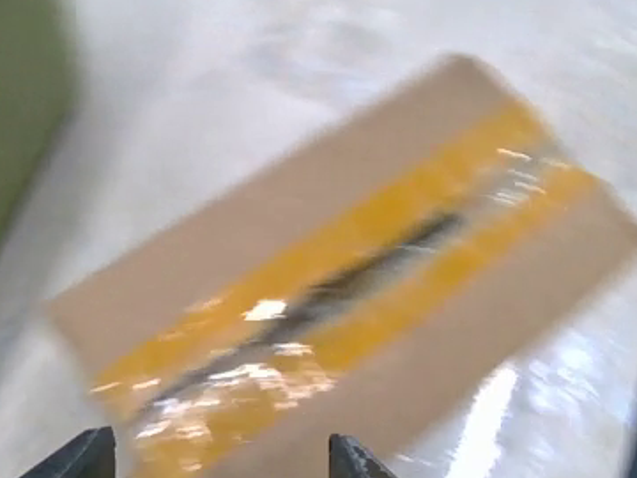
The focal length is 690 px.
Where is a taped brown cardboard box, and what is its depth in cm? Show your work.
Position in the image: (342, 296)
Endpoints: (133, 444), (552, 138)
Size in the image = √((552 − 133)² + (444 − 138)²) = 519 px
Real size ≈ 19.8 cm
Depth = focal length × real size ÷ size in the image = 690 × 19.8 ÷ 519 = 26.3 cm
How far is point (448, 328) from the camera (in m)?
0.24
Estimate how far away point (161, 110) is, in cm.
44.1
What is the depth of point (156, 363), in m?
0.24
